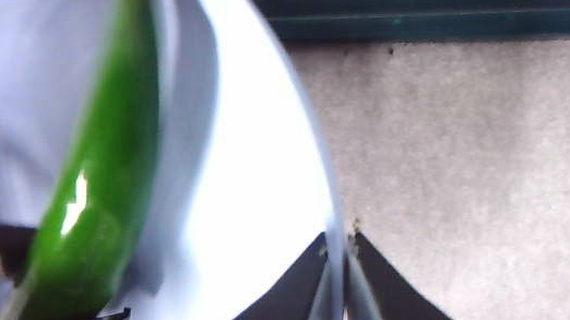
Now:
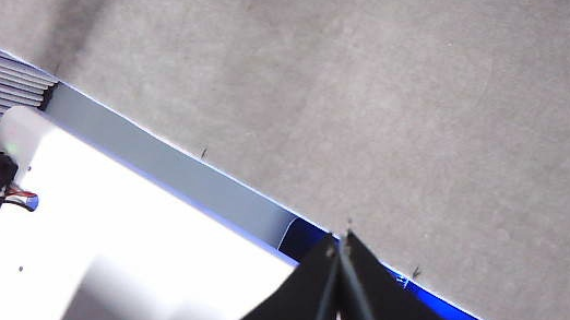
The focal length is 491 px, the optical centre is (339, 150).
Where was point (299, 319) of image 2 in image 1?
on the gripper
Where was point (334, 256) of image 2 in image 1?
on the gripper
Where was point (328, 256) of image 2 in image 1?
on the gripper
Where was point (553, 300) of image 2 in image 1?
out of view
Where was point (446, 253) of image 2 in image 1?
out of view
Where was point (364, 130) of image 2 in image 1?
out of view
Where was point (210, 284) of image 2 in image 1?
out of view
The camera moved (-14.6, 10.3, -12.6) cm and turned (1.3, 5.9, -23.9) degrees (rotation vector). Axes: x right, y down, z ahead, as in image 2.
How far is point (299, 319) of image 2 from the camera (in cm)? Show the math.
In image 1: it moves with the camera, so can't triangulate
Depth: about 8.6 cm
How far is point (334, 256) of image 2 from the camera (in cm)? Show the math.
In image 1: it moves with the camera, so can't triangulate
Depth: about 11.3 cm
